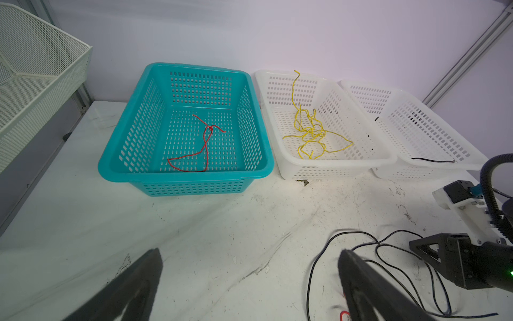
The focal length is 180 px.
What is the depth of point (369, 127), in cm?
43.7
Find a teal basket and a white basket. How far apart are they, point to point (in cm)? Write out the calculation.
Teal basket: at (157, 133), depth: about 42.9 cm
White basket: at (43, 56), depth: about 28.7 cm
Offset across the image: about 14.4 cm
Depth offset = 42.9 - 28.7 = 14.2 cm
Straight-line distance = sqrt(offset across the image^2 + depth offset^2) = sqrt(14.4^2 + 14.2^2) = 20.2 cm
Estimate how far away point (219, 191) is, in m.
0.355
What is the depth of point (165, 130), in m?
0.458
